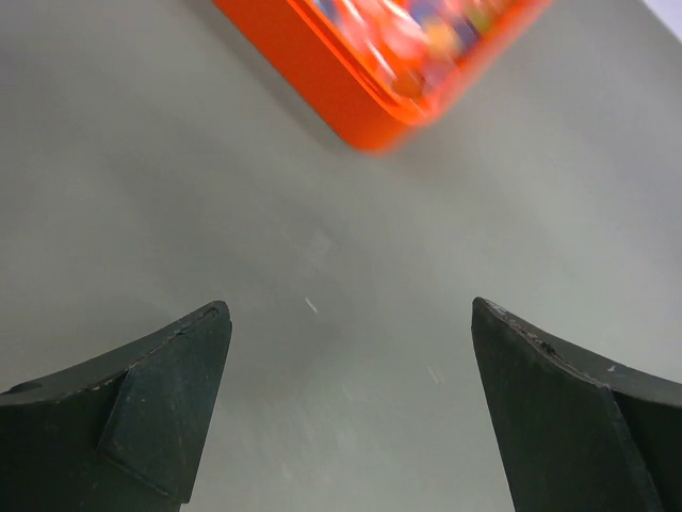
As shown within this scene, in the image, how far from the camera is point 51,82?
0.639 feet

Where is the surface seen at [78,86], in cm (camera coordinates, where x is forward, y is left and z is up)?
(19.8, 12.9, 8.2)

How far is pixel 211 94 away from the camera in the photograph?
218 millimetres

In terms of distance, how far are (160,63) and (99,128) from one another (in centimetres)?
4.5

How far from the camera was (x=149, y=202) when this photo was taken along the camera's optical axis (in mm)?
204

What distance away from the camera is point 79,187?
195 millimetres

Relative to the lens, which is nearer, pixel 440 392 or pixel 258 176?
pixel 258 176

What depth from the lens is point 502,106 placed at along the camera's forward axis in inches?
10.96

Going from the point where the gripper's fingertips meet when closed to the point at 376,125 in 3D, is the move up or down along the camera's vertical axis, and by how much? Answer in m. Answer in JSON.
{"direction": "up", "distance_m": 0.087}

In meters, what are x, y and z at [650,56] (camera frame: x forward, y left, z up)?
(0.330, -0.244, 0.161)

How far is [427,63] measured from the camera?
9.78 inches

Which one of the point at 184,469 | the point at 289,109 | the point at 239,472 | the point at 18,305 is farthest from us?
the point at 289,109

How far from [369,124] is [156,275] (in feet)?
0.431

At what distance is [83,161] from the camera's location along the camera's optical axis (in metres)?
0.196

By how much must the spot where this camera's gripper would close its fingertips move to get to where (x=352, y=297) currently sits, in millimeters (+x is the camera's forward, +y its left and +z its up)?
(84, -2, -3)

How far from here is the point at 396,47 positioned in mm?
245

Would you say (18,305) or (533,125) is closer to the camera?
(18,305)

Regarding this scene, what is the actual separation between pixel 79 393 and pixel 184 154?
16.5 centimetres

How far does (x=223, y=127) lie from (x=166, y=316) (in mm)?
101

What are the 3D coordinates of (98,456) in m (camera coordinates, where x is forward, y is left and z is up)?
(0.073, 0.044, -0.035)

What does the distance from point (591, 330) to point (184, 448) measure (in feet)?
0.914

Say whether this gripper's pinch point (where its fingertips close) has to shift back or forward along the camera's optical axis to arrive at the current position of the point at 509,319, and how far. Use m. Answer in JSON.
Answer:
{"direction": "back", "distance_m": 0.030}

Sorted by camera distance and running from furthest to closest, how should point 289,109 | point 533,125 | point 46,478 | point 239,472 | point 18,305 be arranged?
1. point 533,125
2. point 289,109
3. point 239,472
4. point 18,305
5. point 46,478

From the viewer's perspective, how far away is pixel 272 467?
21.3 cm

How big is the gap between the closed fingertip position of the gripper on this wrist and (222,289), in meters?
0.090

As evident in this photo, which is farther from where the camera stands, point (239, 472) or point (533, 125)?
point (533, 125)

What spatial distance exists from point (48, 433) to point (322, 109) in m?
0.203
